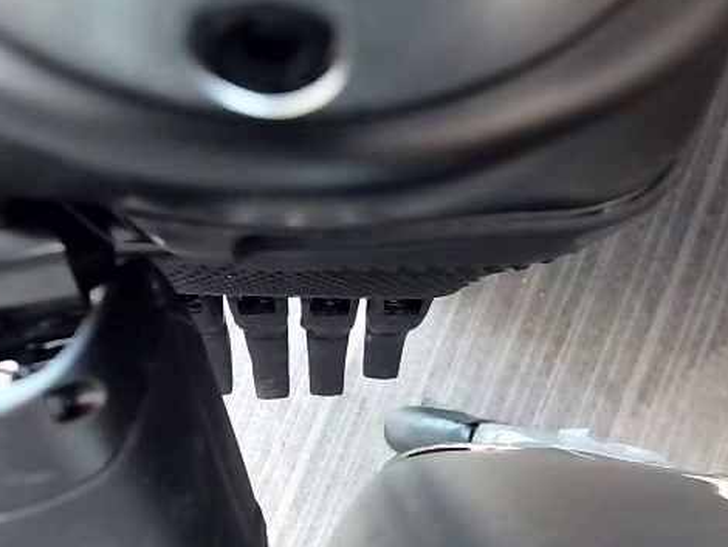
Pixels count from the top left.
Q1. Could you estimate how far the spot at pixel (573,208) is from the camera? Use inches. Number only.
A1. 2.7

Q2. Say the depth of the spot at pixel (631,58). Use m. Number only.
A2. 0.053

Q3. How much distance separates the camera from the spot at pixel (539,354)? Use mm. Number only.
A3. 589

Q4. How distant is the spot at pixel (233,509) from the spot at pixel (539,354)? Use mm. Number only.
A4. 578

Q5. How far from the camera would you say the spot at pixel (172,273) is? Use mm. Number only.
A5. 77

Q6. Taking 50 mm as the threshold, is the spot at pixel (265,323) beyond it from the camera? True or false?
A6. True

